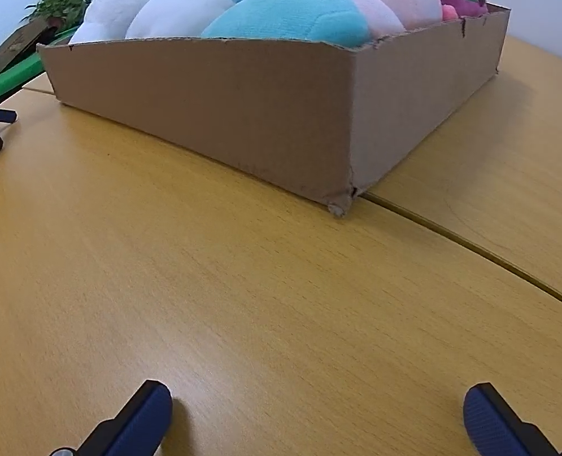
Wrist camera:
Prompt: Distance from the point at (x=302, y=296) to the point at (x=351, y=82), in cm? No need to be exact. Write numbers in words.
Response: nine centimetres

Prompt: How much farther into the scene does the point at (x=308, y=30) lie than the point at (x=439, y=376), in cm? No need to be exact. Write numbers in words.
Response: three centimetres

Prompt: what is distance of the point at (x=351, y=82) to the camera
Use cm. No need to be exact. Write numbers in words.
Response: twelve centimetres

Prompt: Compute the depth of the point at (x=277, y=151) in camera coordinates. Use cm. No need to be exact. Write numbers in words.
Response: seventeen centimetres

